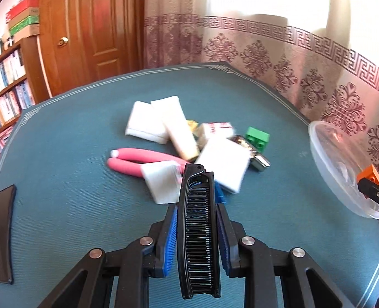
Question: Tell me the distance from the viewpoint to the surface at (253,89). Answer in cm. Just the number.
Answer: 41.0

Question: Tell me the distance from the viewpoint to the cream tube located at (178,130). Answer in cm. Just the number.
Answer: 22.0

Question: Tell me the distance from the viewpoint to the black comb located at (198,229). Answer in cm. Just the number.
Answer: 9.8

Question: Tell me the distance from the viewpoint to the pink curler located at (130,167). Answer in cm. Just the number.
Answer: 19.6

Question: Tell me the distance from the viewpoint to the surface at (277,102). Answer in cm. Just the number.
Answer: 37.2

